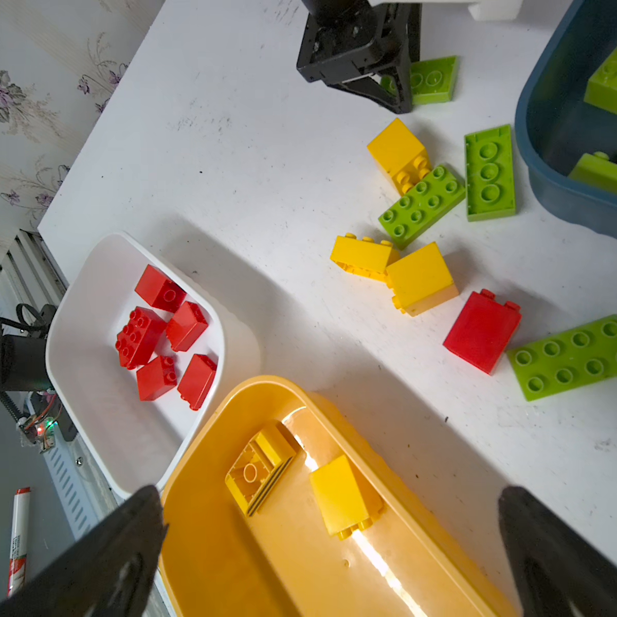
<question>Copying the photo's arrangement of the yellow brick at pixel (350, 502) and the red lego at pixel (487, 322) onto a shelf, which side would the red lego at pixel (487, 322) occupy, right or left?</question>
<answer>right</answer>
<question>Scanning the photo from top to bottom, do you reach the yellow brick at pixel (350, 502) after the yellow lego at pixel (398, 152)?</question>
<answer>yes</answer>
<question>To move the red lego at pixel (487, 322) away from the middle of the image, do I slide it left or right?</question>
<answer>right</answer>
